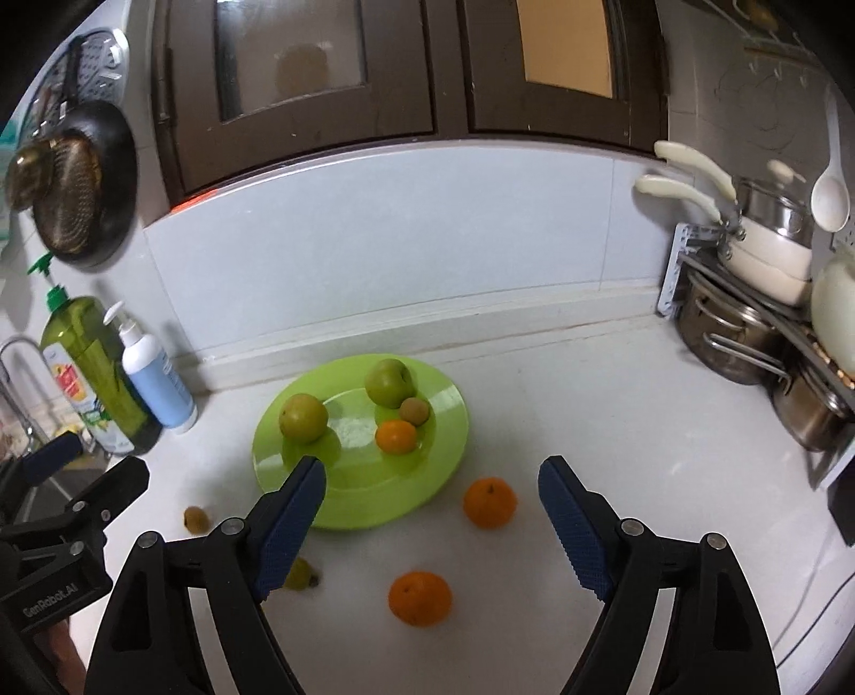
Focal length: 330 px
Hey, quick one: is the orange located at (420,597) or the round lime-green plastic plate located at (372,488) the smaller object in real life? the orange
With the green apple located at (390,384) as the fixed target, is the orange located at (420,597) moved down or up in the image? up
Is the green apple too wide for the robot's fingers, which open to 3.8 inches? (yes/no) no
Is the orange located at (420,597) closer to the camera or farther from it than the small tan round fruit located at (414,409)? closer
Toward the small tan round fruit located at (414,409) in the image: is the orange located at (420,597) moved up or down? up
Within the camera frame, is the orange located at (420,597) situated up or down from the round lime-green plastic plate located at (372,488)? down
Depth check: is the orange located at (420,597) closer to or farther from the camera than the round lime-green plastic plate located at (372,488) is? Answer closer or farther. closer
